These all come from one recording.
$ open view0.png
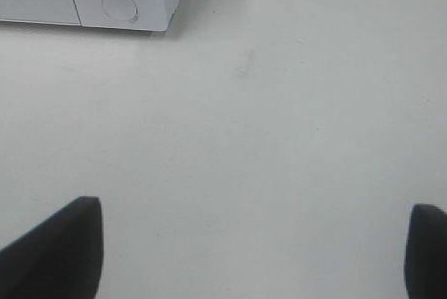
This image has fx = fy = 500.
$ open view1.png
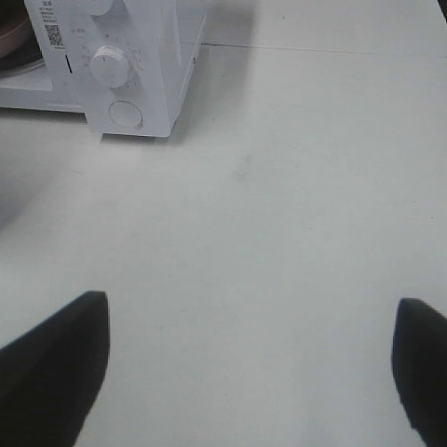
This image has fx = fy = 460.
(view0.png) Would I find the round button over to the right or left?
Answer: left
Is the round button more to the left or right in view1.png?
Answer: left
